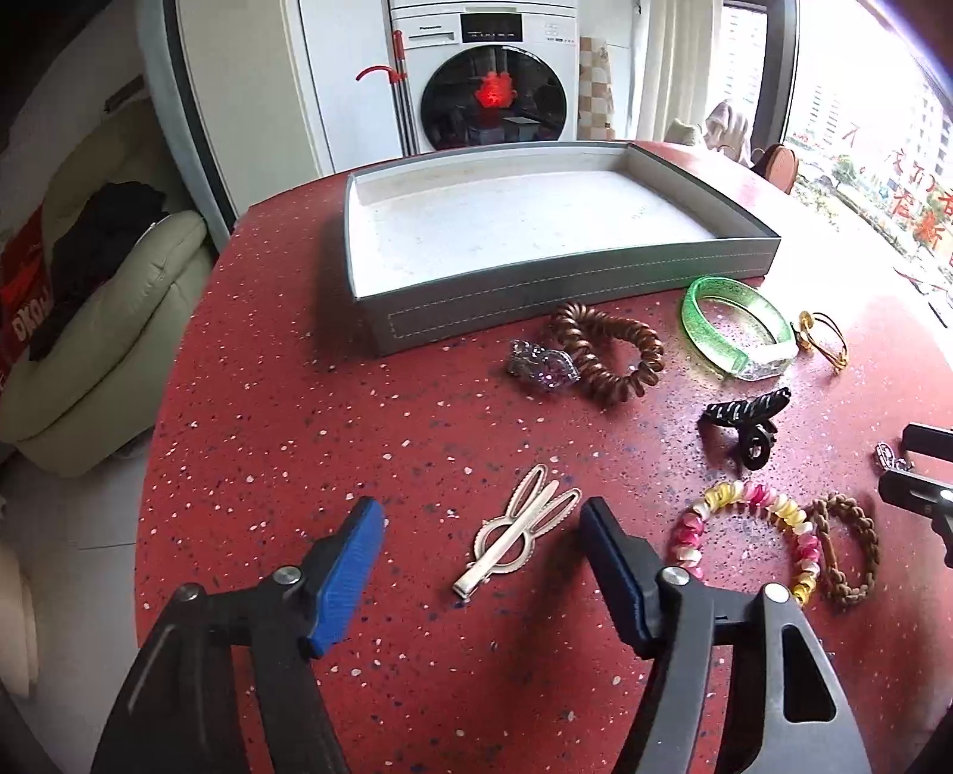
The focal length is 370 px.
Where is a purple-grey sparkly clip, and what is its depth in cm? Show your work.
Position in the image: (544, 364)
Edges: (508, 360), (579, 378)
Size in pixels = sqrt((579 - 508)^2 + (378 - 360)^2) = 73 px
True size: about 3.2 cm
Distance = focal length * true size / size in pixels = 370 * 3.2 / 73 = 16.2 cm
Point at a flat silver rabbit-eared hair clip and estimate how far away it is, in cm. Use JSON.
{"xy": [520, 527], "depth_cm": 12.2}
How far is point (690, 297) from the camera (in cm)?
16.9
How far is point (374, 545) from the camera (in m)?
0.108
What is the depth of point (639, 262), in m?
0.168
